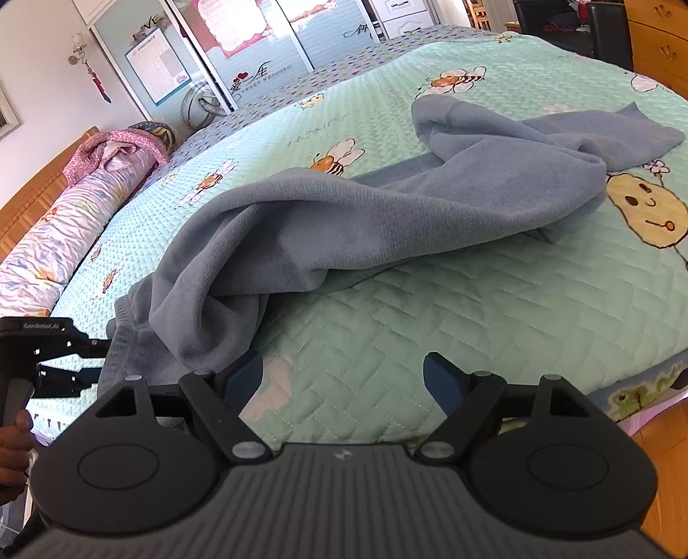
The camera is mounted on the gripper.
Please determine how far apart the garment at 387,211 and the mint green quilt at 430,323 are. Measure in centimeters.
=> 7.5cm
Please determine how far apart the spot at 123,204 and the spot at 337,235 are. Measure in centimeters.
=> 149.5cm
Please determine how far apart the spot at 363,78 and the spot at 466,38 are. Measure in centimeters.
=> 42.1cm
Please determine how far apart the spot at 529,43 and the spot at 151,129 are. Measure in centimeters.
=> 178.2cm
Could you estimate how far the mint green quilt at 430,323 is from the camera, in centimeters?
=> 19.7cm
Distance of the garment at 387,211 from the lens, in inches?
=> 7.0in
